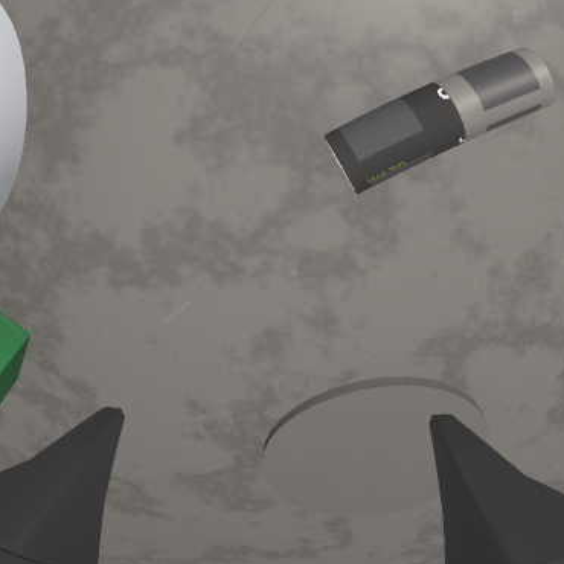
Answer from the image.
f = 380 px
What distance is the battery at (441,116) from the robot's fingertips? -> 0.075 meters
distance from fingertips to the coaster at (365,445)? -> 0.057 meters
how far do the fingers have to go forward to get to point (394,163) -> 0.016 meters
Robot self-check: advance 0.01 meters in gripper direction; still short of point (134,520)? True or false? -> true
